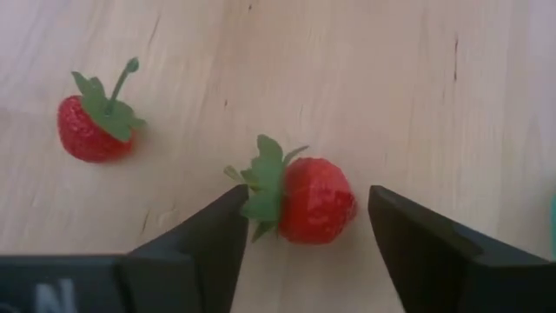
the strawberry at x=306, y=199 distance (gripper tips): 0.015 m
